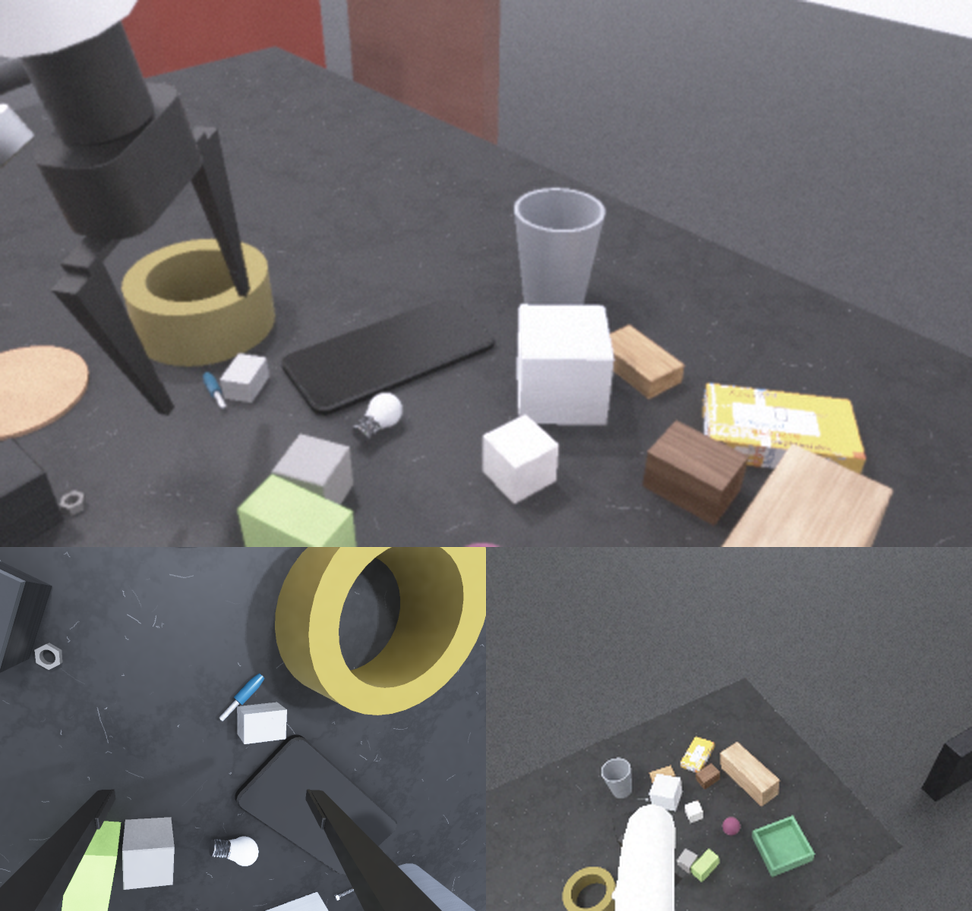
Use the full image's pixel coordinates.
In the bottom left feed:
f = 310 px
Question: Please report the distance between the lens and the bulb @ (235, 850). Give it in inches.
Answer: approximately 9.9 in

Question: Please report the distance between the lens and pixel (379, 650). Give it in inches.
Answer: approximately 9.4 in

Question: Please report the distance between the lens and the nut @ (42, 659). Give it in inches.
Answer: approximately 6.8 in

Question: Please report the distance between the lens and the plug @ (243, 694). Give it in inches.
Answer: approximately 8.4 in

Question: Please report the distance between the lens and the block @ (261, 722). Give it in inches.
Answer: approximately 8.4 in

